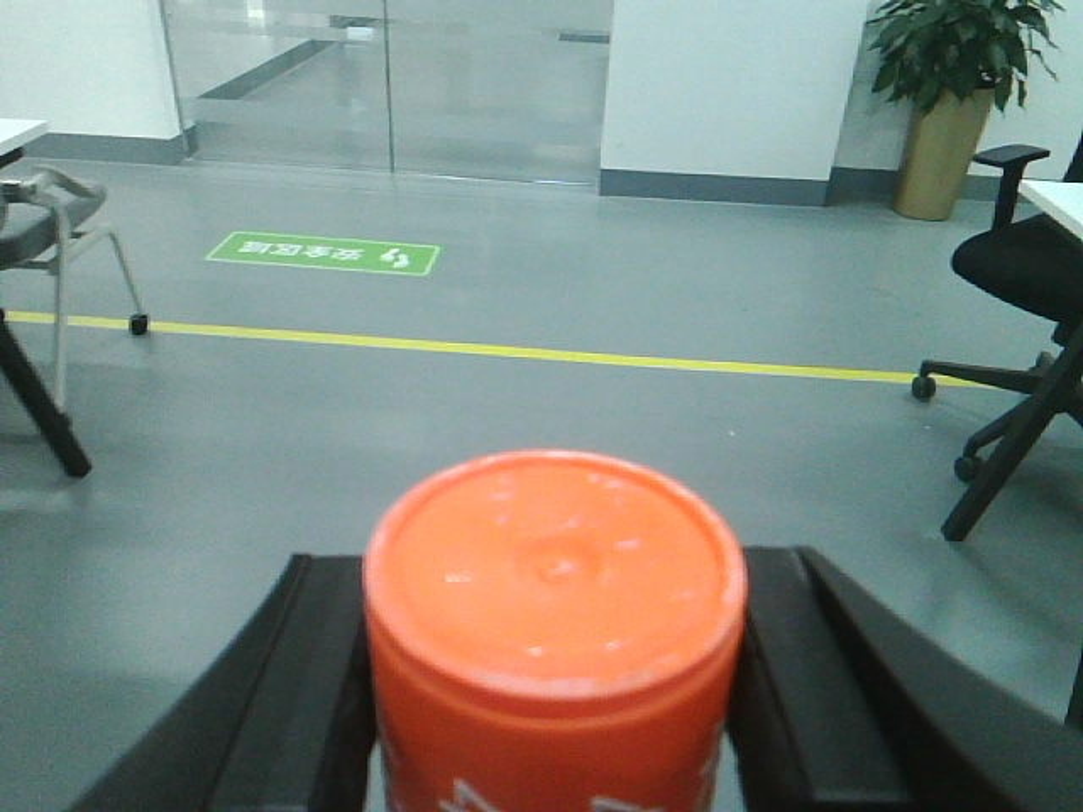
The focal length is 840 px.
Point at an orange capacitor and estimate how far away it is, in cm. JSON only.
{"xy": [555, 594], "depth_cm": 8.9}
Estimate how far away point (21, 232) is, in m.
1.680
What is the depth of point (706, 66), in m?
3.329
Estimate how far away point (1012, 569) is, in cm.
165.6
